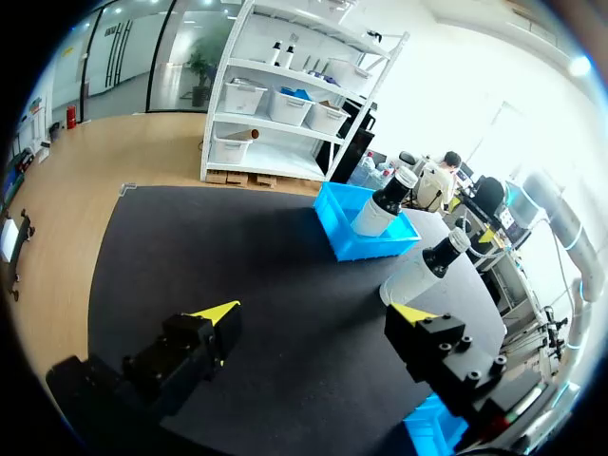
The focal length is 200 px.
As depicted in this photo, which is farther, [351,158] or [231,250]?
[351,158]

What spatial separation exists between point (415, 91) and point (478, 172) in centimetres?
167.4

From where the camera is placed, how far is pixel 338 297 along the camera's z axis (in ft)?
1.085

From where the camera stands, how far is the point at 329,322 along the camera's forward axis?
0.292 metres

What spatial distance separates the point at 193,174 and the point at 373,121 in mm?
1699

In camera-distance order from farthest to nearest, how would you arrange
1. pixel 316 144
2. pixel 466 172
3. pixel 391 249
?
pixel 466 172 > pixel 316 144 > pixel 391 249

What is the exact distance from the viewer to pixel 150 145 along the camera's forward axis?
4.686 ft

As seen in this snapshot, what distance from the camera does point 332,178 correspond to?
2.006 metres

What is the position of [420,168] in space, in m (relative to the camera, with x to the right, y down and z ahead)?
(1.433, -0.843, 2.307)

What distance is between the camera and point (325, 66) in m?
1.246

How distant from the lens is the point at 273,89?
1.183 meters

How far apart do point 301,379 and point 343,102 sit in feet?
6.747

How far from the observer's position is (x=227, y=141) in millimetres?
1232

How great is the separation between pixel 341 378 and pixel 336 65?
5.708ft

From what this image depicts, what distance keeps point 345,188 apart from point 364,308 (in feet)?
0.893

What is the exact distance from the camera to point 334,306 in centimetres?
31.6

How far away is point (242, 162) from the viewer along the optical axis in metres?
1.487

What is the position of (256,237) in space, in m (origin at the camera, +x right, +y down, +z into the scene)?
(-0.102, 0.010, 0.348)

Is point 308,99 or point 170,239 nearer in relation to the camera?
point 170,239

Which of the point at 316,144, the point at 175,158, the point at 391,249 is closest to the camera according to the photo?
the point at 391,249

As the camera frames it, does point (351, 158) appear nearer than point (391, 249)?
No

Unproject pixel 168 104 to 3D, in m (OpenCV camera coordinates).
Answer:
(-2.043, -1.806, 1.829)

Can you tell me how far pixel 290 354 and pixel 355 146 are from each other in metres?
1.835
